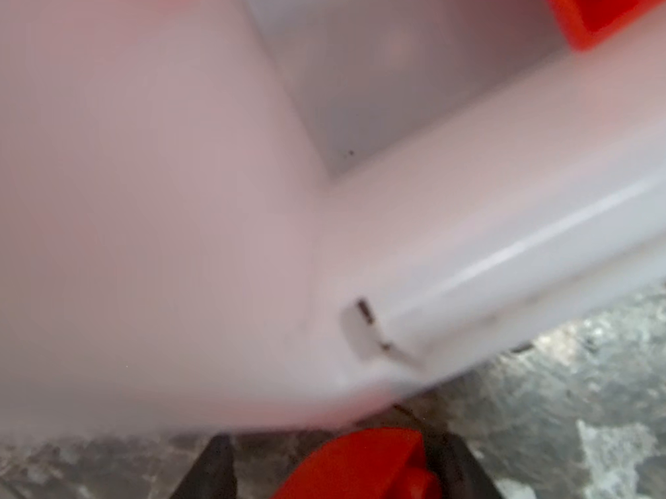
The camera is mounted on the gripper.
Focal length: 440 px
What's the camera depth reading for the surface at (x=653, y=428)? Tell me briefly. Estimated at 0.093m.
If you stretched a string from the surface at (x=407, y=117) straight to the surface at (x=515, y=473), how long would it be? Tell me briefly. Roughly 0.075m in a straight line.
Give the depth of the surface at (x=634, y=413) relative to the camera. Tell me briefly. Looks like 0.092m.
